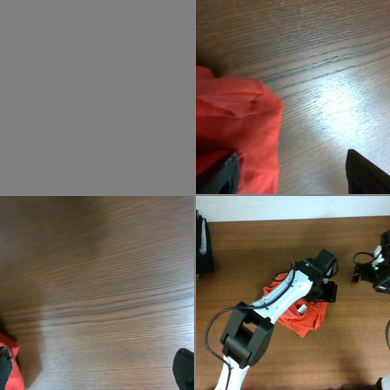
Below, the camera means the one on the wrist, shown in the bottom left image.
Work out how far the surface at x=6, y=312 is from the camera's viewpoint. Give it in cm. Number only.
22.2
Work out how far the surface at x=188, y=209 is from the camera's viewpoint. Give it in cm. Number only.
14.2
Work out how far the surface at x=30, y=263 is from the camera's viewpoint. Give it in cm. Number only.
18.9
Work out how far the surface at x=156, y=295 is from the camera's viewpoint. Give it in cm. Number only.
17.4
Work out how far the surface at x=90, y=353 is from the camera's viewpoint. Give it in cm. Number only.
22.0
